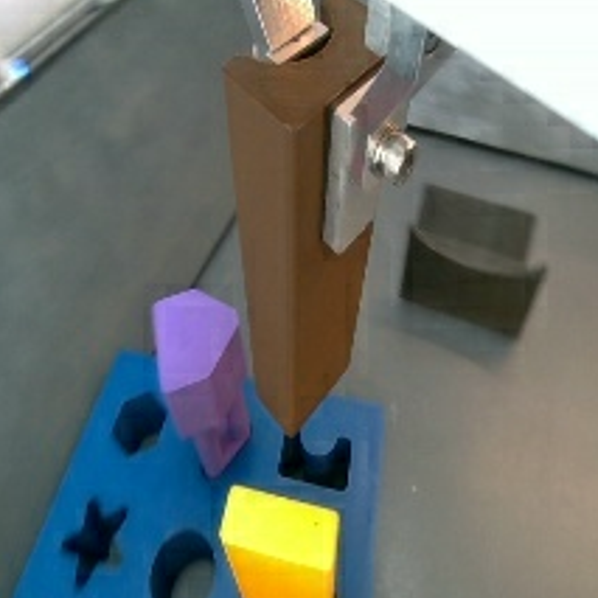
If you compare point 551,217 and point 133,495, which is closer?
point 133,495

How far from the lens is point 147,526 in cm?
30.6

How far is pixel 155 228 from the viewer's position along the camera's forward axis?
45.4 cm

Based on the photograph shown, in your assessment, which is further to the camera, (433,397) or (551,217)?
(551,217)

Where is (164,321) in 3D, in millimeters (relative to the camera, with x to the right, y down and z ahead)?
(-82, 10, 266)

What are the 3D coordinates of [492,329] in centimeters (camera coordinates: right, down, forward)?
(19.2, 2.3, 43.8)

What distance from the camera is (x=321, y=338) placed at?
0.188 m

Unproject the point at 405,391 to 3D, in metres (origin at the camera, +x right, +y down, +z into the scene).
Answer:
(0.099, 0.064, 0.409)

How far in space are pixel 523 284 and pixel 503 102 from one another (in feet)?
0.848

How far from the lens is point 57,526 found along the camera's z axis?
0.309 meters

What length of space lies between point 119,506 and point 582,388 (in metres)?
0.401

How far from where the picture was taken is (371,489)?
31.4cm

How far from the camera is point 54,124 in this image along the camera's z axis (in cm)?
40.1

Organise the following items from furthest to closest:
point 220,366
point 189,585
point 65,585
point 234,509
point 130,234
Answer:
point 130,234, point 189,585, point 65,585, point 220,366, point 234,509

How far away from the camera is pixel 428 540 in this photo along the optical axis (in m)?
0.343

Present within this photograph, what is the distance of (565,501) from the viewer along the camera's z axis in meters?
0.354

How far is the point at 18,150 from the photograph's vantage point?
0.377 meters

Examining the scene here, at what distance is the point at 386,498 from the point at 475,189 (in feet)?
1.068

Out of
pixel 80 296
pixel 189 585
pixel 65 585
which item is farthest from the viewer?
pixel 80 296

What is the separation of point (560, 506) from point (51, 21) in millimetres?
1053

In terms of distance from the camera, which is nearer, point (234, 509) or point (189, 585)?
point (234, 509)

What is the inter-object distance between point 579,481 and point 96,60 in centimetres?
53.2

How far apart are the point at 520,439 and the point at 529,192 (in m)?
0.261
